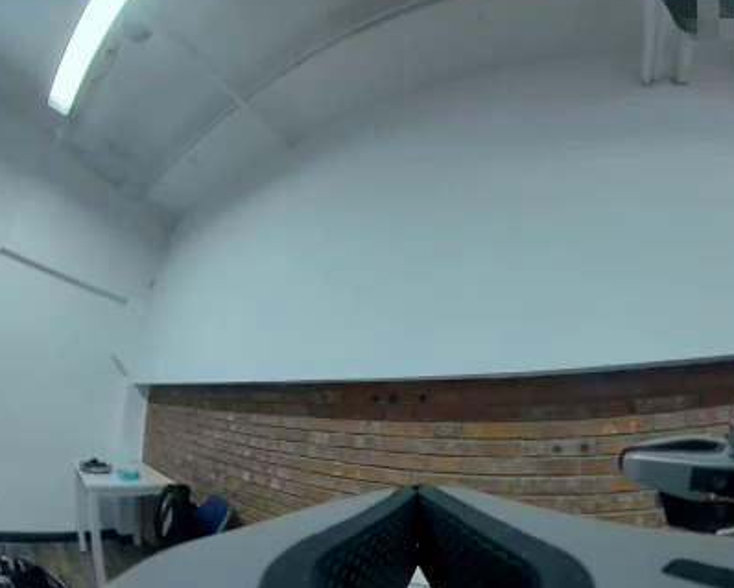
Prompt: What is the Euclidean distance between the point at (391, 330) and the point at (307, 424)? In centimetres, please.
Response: Roughly 58.9 centimeters in a straight line.

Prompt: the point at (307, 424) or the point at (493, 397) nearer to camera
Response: Should be the point at (493, 397).

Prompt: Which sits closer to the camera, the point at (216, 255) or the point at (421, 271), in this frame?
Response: The point at (421, 271), by the look of it.

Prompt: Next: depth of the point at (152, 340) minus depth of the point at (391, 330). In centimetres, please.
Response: Roughly 109.0 centimeters farther from the camera.

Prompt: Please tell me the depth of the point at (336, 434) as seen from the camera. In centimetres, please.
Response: It's roughly 103.0 centimeters from the lens.

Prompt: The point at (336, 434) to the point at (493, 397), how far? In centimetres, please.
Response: That's roughly 63.5 centimeters.

